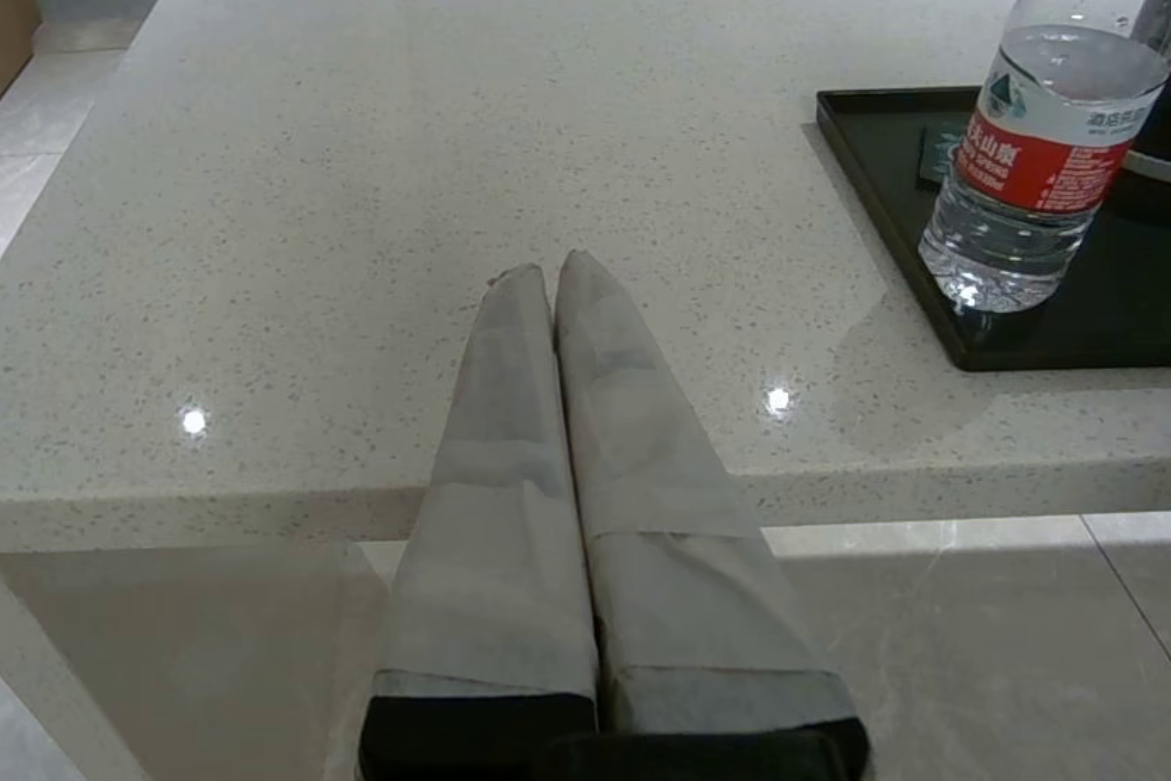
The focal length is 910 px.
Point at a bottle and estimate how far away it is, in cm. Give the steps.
Position in the image: (1059, 98)
Edge pixels: (1006, 23), (1154, 101)
Apparent size = √((1154 − 1006)² + (101 − 23)²) = 167 px
True size ≈ 6.4 cm
Distance from the camera = focal length × true size / apparent size = 910 × 6.4 / 167 = 34.9 cm
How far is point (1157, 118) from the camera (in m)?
0.503
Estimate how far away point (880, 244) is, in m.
0.491
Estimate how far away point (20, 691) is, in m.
0.500
